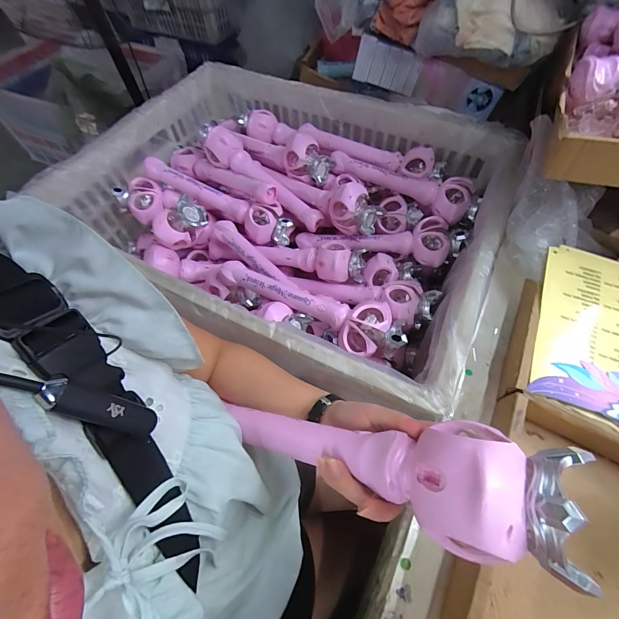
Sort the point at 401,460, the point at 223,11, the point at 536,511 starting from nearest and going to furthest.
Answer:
the point at 536,511 < the point at 401,460 < the point at 223,11

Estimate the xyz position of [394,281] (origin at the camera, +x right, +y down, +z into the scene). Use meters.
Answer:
(0.171, -0.057, 0.631)

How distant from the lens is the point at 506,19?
0.543 metres

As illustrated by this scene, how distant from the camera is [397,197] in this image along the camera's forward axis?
71.8cm

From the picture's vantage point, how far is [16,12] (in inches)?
34.72

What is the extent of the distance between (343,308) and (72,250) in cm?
42.3

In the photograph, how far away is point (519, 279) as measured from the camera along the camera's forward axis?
467 mm

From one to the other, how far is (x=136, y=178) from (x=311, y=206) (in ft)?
1.311

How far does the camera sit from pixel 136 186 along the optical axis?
704mm

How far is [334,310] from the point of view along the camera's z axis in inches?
21.72

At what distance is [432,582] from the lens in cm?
32.9

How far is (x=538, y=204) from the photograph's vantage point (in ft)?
1.529

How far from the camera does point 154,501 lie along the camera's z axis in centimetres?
22.3

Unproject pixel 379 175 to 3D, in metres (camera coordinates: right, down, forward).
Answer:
(0.161, -0.310, 0.728)

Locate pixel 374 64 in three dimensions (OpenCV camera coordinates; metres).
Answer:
(0.152, -0.571, 0.735)

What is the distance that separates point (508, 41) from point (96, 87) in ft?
4.187

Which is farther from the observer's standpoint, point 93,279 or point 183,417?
point 183,417

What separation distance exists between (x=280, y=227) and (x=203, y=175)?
10.20 inches

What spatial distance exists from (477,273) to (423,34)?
511mm

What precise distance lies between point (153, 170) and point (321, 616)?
2.894 ft

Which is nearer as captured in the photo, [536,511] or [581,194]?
[536,511]

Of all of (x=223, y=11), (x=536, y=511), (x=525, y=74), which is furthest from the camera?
(x=223, y=11)
